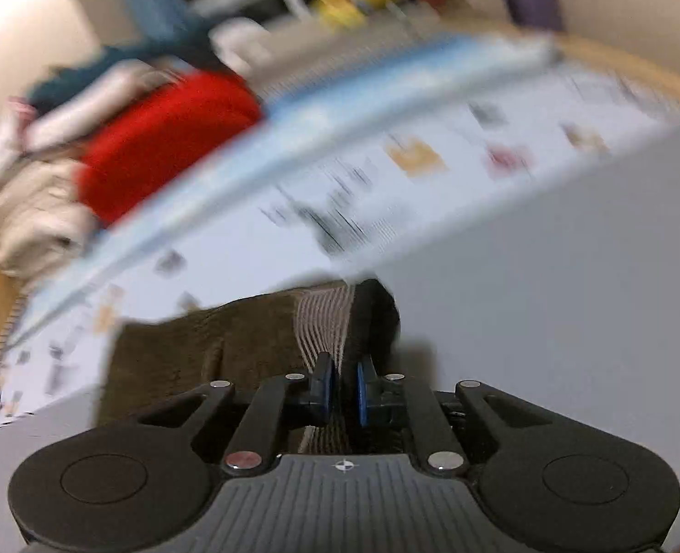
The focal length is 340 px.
Query: Guess how far the spot at pixel [200, 225] is from the lens.
Result: approx. 66.8 cm
Query: Estimate the distance that separates the spot at pixel [142, 246] and the spot at pixel [385, 73].
Result: approx. 87.2 cm
Query: farther from camera: the spot at pixel [413, 351] than the spot at pixel [142, 246]? (yes/no)
Result: no
Query: What distance is the spot at pixel [385, 73] from the camera at?
Result: approx. 95.0 cm
Query: The spot at pixel [191, 270] is it farther from camera than the spot at pixel [228, 97]? (yes/no)
Result: no
Query: Estimate how far the spot at pixel [191, 270] lies from the spot at pixel [413, 351] in the physical scene.
Result: approx. 42.1 cm
Query: Distance of the spot at pixel [54, 266] from camera < 50 cm? (yes/no)
Result: no
